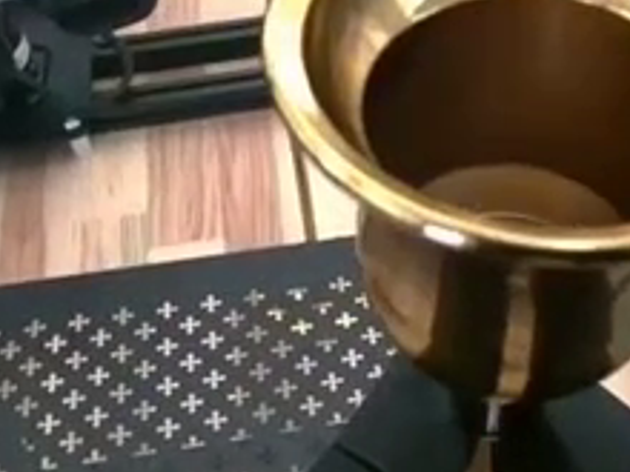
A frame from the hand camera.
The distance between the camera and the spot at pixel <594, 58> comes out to 0.091m.
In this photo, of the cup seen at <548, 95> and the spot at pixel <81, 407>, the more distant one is the spot at pixel <81, 407>.
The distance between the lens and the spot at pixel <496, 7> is 0.091m.
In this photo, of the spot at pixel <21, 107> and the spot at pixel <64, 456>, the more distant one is the spot at pixel <21, 107>.
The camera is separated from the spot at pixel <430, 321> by 0.076m.
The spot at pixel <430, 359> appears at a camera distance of 0.081m.
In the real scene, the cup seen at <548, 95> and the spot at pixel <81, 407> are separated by 0.243m, point to point.
